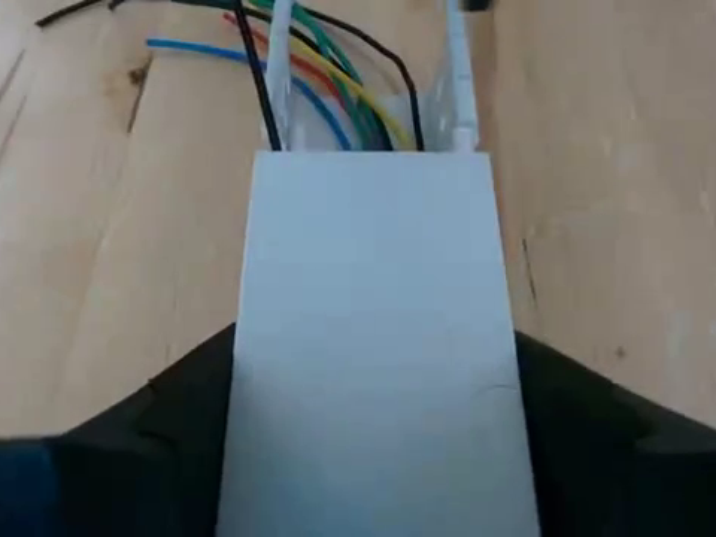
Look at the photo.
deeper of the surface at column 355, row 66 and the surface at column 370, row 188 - The surface at column 355, row 66.
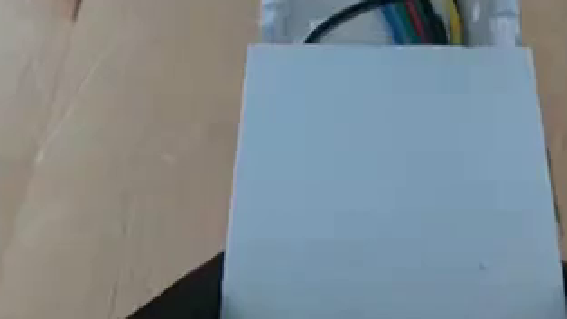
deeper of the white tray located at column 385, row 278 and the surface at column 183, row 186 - The surface at column 183, row 186.
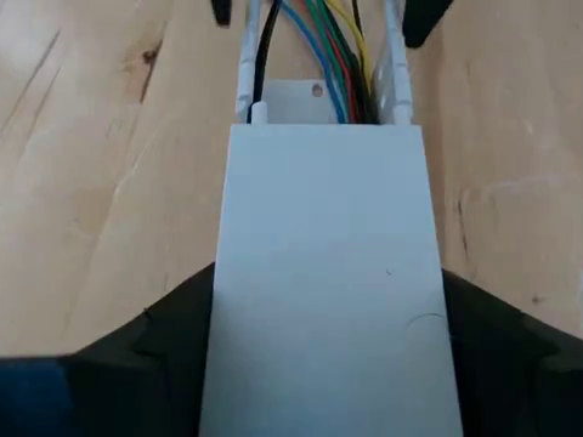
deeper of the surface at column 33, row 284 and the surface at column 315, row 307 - The surface at column 33, row 284.
